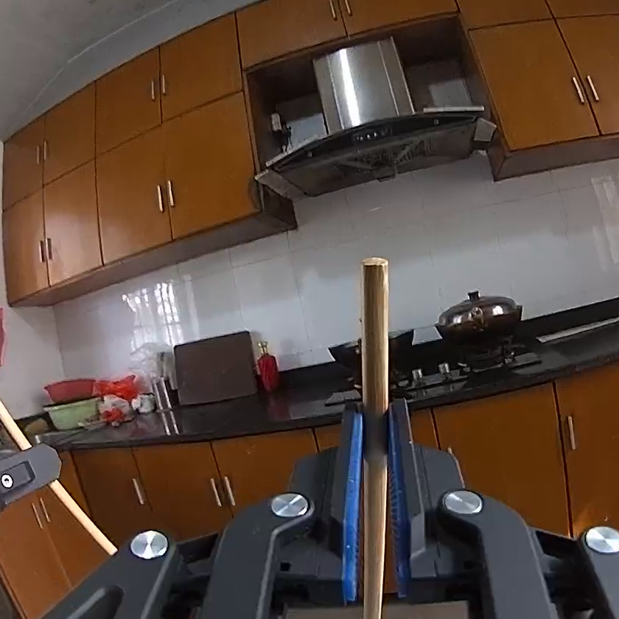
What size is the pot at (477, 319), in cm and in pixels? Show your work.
Actual size ~ 28.8 cm
Edge pixels: (439, 319), (521, 314)
Size in pixels = sqrt((521 - 439)**2 + (319 - 314)**2) = 82 px
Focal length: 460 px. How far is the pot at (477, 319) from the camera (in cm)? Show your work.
Distance = focal length * actual size / size in pixels = 460 * 28.8 / 82 = 161.6 cm
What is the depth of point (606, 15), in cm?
142.2
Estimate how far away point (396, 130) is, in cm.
147.9
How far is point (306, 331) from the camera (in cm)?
198.4
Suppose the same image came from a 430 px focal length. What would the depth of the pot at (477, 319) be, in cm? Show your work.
Distance = focal length * actual size / size in pixels = 430 * 28.8 / 82 = 151.0 cm
